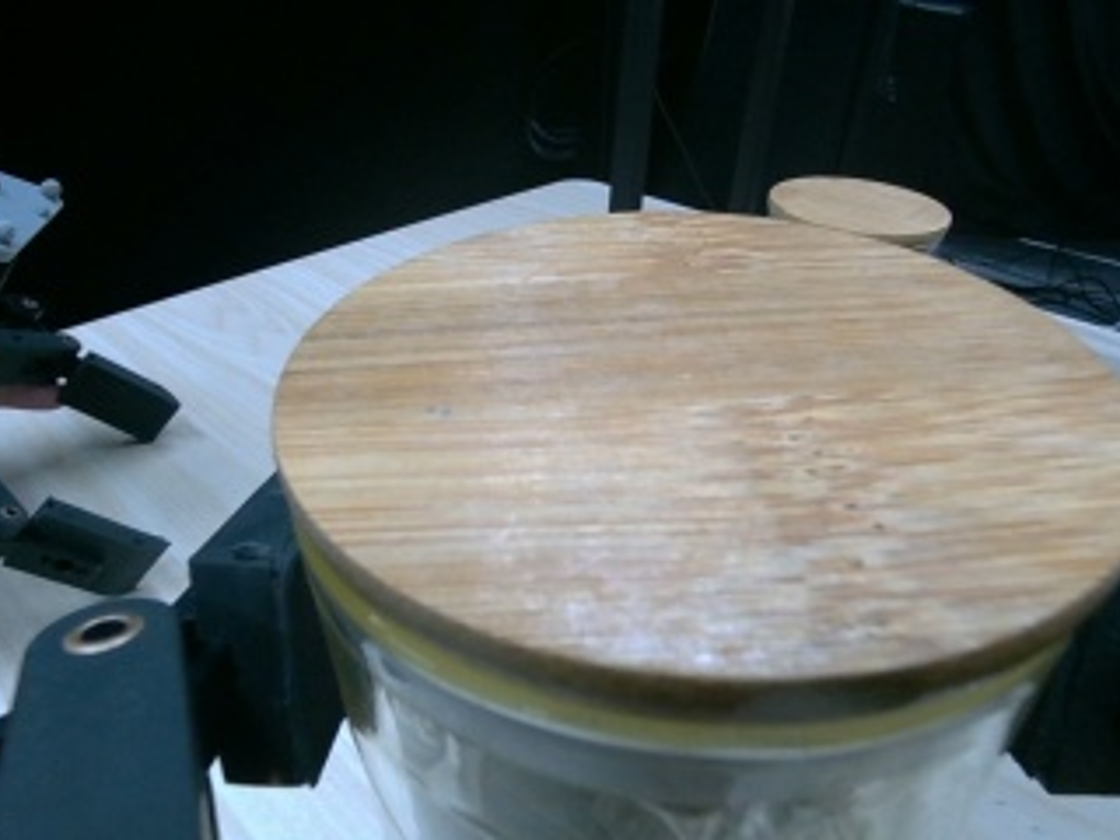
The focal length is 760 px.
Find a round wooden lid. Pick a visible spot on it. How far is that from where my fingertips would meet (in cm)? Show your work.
Where the fingertips would meet: pixel (636, 477), depth ≈ 11.2 cm
Round wooden lid: pixel (869, 208), depth ≈ 28.5 cm
Ahead = object depth - fingertip depth = 28.5 - 11.2 = 17.3 cm
Right of the fingertips ≈ 10.2 cm
Down from the fingertips ≈ -8.9 cm
Straight-line distance = sqrt(ahead^2 + right^2 + down^2) = sqrt(17.3^2 + 10.2^2 + (-8.9)^2) = 22.0 cm
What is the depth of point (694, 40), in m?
1.618
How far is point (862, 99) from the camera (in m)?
1.530
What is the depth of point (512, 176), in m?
1.677
